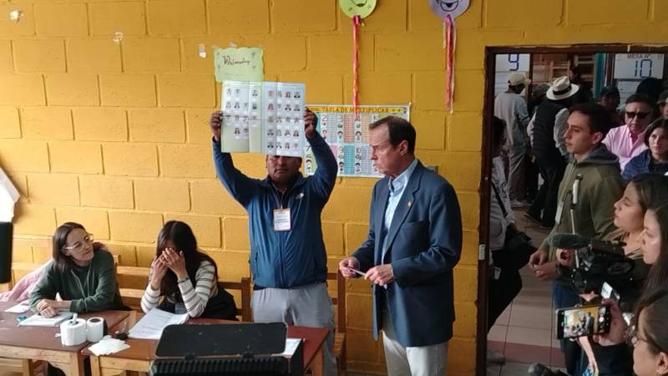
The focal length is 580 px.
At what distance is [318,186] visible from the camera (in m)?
2.65

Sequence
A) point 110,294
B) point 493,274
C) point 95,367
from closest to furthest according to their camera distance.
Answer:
point 95,367
point 110,294
point 493,274

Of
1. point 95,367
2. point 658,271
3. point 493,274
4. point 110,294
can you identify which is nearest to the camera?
point 658,271

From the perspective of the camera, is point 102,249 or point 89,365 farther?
point 102,249

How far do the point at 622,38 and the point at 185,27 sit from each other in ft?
7.18

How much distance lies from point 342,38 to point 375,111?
409 millimetres

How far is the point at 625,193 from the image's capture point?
2166mm

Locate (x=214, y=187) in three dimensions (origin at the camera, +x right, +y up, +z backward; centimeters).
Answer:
(-68, 0, -328)

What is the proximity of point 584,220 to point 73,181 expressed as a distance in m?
2.85

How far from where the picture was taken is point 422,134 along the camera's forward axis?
294cm

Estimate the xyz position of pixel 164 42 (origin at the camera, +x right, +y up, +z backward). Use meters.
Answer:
(-0.94, 0.81, -3.20)

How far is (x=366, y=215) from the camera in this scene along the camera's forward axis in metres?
3.10

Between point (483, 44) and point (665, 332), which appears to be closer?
point (665, 332)

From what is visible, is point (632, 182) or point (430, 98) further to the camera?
point (430, 98)

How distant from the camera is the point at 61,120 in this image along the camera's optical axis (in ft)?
11.3

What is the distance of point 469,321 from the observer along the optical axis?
3.06 metres

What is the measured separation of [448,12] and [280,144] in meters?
1.06

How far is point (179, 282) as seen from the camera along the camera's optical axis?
255cm

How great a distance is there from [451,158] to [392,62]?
569mm

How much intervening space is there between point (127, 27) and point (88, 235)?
3.96 feet

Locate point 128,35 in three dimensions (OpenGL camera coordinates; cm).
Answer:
(-116, 86, -325)

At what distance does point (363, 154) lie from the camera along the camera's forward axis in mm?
3039

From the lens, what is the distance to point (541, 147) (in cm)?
622
